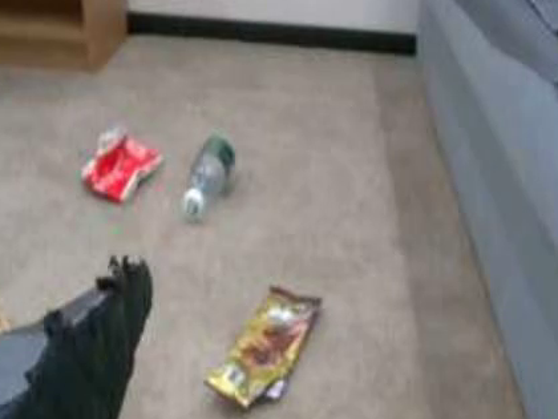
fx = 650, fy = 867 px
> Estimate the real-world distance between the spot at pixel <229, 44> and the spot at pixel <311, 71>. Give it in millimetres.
291 millimetres.
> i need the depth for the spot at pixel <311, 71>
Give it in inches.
69.0 inches.
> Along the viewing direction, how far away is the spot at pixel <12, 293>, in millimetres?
901 millimetres.
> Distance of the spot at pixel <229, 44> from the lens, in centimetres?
191.9 centimetres.
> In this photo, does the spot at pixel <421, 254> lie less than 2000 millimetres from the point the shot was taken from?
Yes.
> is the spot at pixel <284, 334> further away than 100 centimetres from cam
No.
